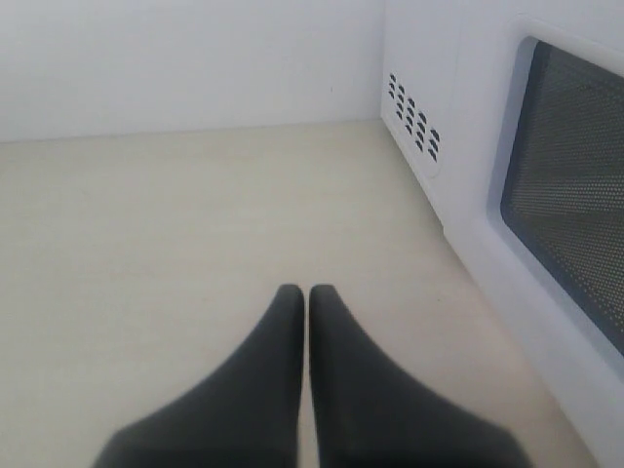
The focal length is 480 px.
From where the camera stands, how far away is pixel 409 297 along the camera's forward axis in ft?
1.232

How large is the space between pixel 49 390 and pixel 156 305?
0.090m

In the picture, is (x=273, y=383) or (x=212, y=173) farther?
(x=212, y=173)

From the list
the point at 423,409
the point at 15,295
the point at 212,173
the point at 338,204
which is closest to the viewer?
the point at 423,409

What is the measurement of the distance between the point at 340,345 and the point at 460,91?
319mm

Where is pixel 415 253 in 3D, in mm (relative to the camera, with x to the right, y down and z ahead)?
(93, 36, 421)

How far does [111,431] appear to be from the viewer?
0.957 ft

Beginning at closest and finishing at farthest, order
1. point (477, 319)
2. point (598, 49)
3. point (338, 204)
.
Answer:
point (598, 49), point (477, 319), point (338, 204)

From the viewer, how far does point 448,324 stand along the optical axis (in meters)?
0.353

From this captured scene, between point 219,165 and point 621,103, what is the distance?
42.7 centimetres

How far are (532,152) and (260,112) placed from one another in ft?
1.310

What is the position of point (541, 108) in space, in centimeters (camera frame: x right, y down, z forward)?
(13.2, -5.9, 27.6)

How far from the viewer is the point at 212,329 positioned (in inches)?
14.00

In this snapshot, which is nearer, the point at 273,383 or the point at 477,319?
the point at 273,383

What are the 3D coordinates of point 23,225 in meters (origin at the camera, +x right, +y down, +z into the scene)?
(-0.282, 0.013, 0.478)

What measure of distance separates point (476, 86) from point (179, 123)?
1.344 ft

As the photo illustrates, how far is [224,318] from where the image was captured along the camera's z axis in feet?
1.196

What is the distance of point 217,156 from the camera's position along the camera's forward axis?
1.926ft

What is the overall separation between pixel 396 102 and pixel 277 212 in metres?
0.190

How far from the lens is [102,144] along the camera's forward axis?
0.623m

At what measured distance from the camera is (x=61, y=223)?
47.7 centimetres

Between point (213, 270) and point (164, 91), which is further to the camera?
point (164, 91)

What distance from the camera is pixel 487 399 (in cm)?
30.1
